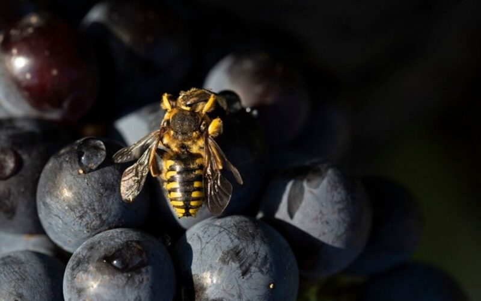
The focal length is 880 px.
From where the picture was taken, the dark blue grape located at x=85, y=194 is about 9.4 centimeters away.
Along the camera's viewing axis, the bee located at x=182, y=155 is 9.9 centimeters out.
Looking through the camera, point x=37, y=243 is about 10.5 centimeters away.
